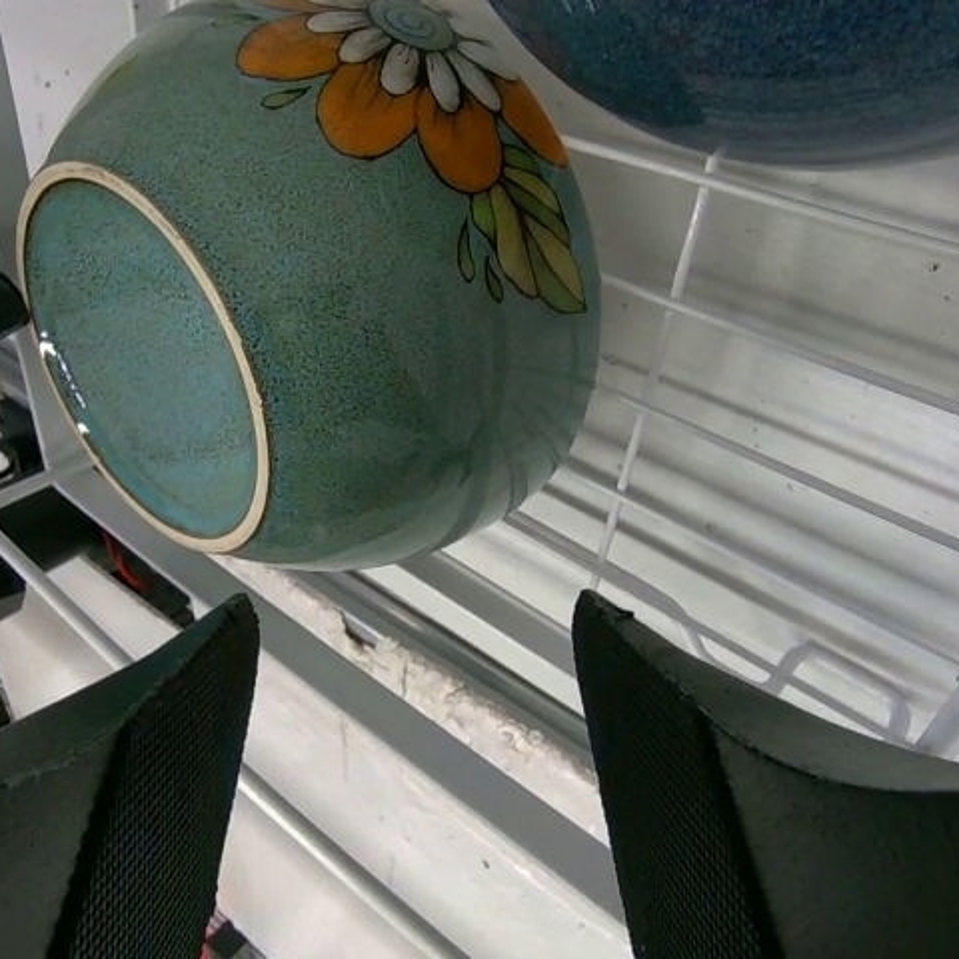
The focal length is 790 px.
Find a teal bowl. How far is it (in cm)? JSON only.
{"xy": [370, 300], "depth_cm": 14.5}
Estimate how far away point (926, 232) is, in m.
0.168
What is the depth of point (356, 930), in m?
0.532
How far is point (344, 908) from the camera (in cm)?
53.0
